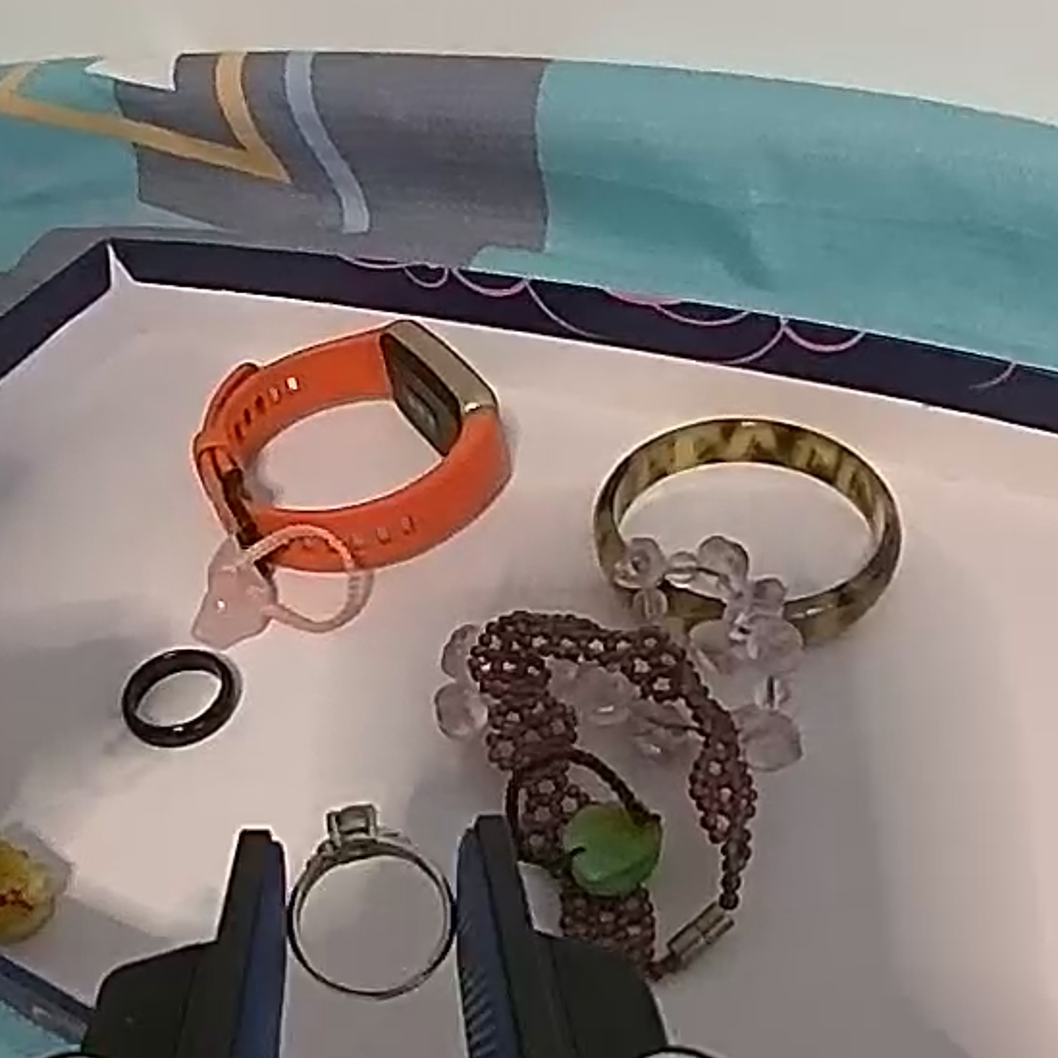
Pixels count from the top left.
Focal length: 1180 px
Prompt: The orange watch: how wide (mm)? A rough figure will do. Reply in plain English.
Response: Maybe 62mm.

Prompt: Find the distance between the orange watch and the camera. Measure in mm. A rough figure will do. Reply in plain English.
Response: Close to 262mm.

